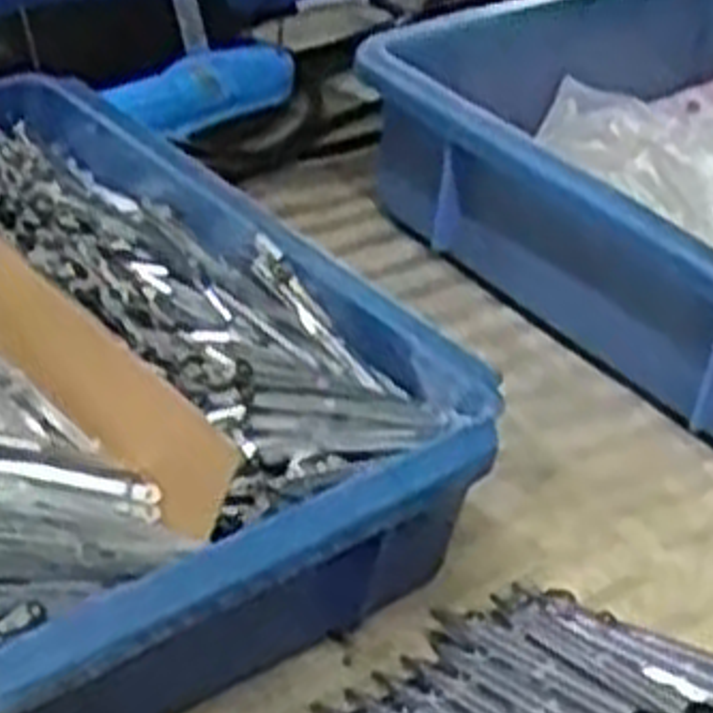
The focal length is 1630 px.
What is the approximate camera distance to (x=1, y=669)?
391 mm

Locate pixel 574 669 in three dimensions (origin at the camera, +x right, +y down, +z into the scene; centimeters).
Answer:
(6.7, 9.6, 49.8)

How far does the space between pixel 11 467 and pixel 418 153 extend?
11.76 inches

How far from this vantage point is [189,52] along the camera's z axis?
2.456 ft

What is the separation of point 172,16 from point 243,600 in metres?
0.382

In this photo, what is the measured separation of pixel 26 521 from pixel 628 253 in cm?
26.9

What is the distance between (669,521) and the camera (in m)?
0.589

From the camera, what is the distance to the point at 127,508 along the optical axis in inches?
18.44

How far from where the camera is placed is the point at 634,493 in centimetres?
59.8

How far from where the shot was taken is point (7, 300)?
51.8 cm

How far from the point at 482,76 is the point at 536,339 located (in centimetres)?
13.5

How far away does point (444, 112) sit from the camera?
65.3 cm

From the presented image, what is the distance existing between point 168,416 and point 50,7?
0.293m

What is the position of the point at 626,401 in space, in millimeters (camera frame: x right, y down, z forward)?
(106, 18, 649)

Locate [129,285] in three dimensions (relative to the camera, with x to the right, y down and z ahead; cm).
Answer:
(-7.2, -2.2, 51.4)

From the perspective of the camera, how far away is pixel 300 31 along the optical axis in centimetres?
82.7

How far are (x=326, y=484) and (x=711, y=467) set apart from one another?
0.686 ft

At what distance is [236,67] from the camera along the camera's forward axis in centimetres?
76.3
